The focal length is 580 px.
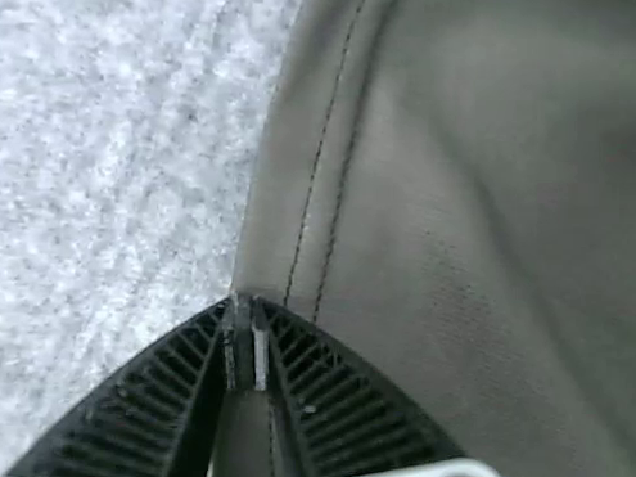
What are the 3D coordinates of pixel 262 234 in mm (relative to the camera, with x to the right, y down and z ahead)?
(-12, -1, 123)

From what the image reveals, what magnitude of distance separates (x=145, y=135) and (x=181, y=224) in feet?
0.07

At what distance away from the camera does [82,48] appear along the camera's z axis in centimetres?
11.6

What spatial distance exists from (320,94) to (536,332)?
0.226ft

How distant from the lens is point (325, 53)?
4.58 inches

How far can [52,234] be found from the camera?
0.12 meters

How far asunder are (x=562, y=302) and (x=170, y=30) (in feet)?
0.33

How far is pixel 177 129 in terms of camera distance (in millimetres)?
120

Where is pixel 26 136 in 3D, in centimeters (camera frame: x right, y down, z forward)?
(-6.1, -2.1, 11.9)

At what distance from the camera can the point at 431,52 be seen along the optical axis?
0.12 m

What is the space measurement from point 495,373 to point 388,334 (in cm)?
2.5

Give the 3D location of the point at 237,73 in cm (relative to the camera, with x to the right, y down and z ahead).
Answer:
(-1.7, -3.4, 11.8)

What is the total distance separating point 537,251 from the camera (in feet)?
0.42

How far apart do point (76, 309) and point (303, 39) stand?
7.6cm

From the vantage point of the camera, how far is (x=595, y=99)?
122mm

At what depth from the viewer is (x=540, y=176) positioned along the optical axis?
126 millimetres

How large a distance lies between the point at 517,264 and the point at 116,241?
0.09 metres

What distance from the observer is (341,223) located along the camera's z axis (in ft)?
0.41
